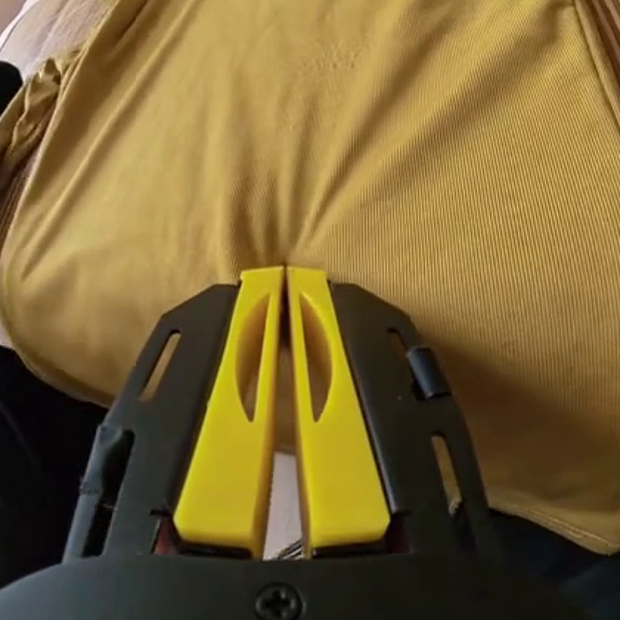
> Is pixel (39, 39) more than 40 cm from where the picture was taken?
Yes.
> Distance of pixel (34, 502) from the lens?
Looks like 33.9 cm.
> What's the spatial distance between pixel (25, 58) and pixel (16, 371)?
Estimated: 74.5 cm.
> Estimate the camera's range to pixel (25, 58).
It's 67.2 cm away.
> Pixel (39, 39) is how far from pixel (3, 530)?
About 94.1 cm.
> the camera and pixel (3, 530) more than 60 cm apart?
No.
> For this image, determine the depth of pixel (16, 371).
39.1 cm or so.
